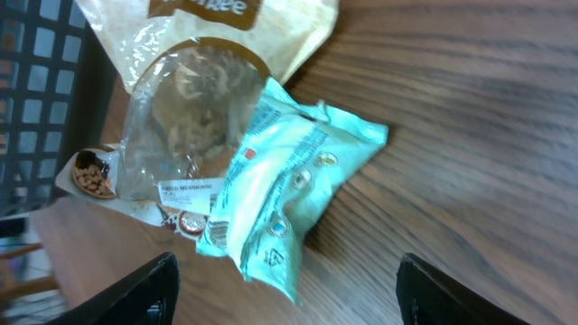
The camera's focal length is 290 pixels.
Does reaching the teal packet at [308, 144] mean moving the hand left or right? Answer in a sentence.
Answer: Measured against the claw, the teal packet at [308, 144] lies right.
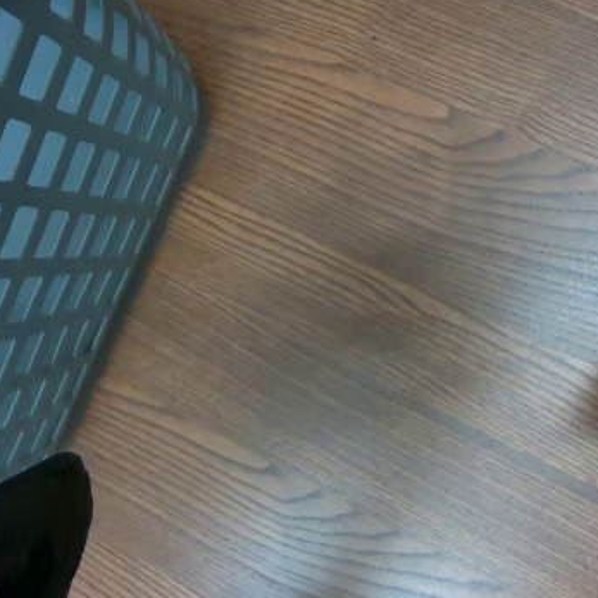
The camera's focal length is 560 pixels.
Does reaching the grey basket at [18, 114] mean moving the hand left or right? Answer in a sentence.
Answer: Measured against the claw, the grey basket at [18, 114] lies left.
